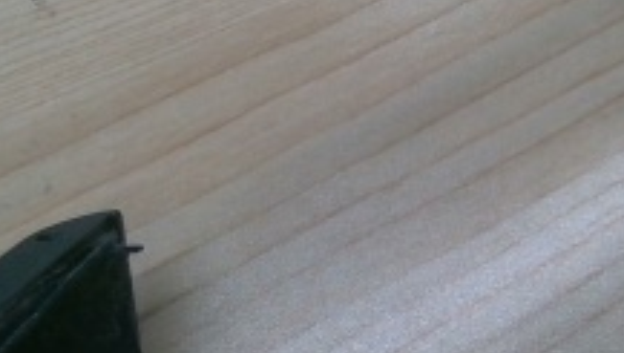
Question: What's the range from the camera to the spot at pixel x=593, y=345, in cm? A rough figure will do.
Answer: 9 centimetres.

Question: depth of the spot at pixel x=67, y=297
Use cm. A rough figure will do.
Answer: 7 centimetres.

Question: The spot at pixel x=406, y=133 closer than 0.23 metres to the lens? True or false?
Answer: True.

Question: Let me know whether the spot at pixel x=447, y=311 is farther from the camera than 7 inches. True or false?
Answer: False.

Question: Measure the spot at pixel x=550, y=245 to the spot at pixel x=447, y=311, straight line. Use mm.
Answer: 21 millimetres.

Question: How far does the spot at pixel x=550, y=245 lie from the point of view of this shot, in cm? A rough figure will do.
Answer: 10 centimetres.

